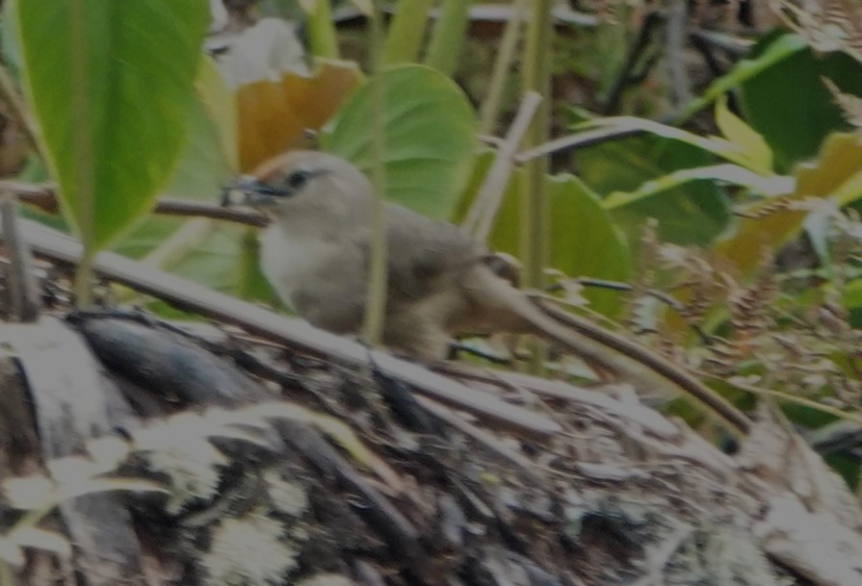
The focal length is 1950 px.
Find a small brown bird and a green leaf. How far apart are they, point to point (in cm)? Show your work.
Small brown bird: at (418, 274), depth ≈ 62.4 cm
Green leaf: at (702, 174), depth ≈ 64.3 cm
Gap across the image ≈ 9.9 cm
Depth gap = 64.3 − 62.4 = 1.9 cm
Straight-line distance = √(gap across the image² + depth gap²) = √(9.9² + 1.9²) = 10.1 cm
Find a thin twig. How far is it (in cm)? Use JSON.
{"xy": [162, 204], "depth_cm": 54.4}
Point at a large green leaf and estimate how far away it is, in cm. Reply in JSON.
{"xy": [569, 231], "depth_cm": 66.7}
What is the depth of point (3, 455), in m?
0.417
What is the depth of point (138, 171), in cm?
49.3
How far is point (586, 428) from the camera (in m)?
0.506
